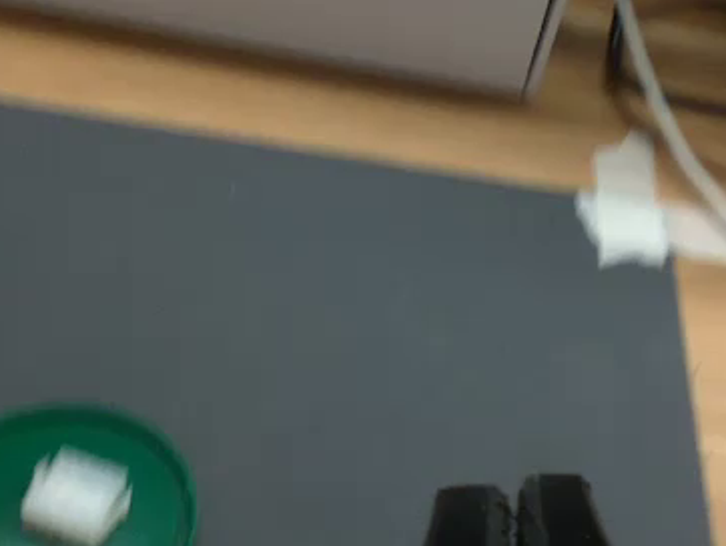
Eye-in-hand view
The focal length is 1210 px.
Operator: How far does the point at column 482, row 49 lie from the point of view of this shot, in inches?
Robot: approximately 22.2 inches
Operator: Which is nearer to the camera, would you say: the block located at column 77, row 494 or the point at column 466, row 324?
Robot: the block located at column 77, row 494
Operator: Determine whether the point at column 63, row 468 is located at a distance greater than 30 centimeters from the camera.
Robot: yes
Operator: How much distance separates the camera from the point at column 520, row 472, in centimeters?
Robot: approximately 43.3 centimeters
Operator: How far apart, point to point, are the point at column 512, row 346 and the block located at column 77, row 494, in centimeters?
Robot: approximately 17.2 centimeters
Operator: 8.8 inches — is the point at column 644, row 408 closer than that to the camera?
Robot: no
